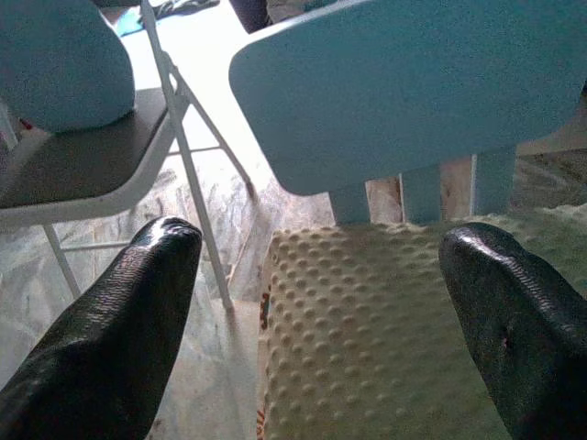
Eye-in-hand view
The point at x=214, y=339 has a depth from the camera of 32.8 in.
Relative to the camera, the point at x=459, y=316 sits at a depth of 3.7 in.
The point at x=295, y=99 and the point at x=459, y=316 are 12.1 in apart.
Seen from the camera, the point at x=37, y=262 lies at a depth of 43.2 in.
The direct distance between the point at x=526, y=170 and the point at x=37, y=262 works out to 54.5 in.
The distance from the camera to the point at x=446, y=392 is 12.5 in.
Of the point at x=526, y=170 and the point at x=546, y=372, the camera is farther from the point at x=526, y=170.
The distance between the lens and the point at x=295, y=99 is 14.3 in.
